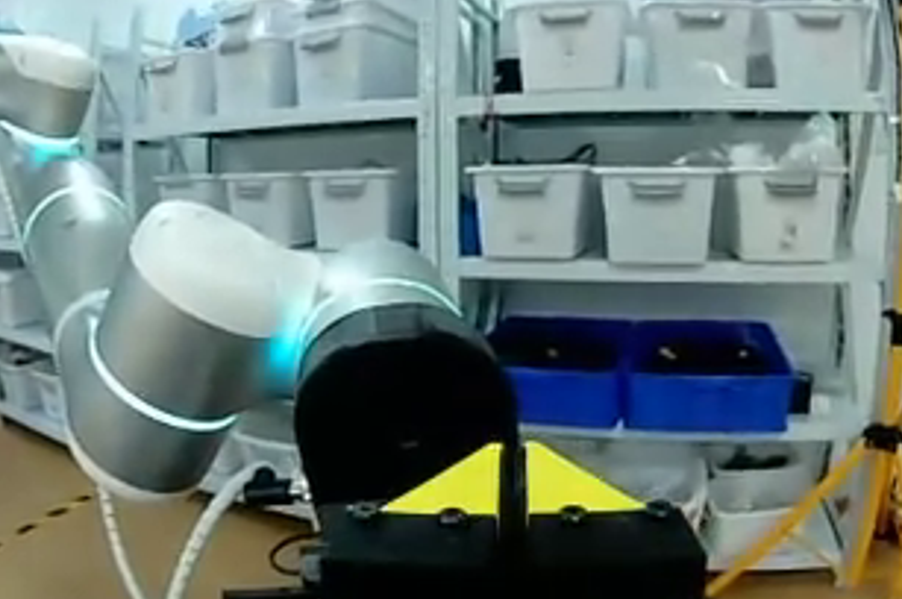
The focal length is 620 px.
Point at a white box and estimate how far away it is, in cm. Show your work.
Pixel: (659, 207)
Edge pixels: (606, 215), (712, 215)
Size in the image = 712 - 606 = 106 px
True size ~ 24.7 cm
Depth = focal length * true size / size in the image = 620 * 24.7 / 106 = 144.5 cm
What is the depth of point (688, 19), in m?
1.45
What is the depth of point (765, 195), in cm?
136.0
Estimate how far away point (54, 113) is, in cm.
47.0
